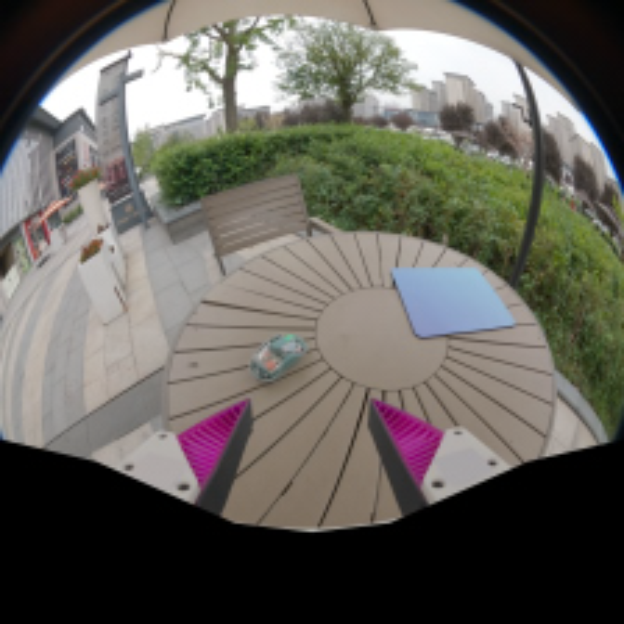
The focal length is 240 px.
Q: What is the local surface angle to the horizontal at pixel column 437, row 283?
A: ~1 deg
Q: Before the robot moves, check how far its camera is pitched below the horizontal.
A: ~42 deg
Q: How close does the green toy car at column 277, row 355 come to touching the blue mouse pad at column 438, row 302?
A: ~20 centimetres
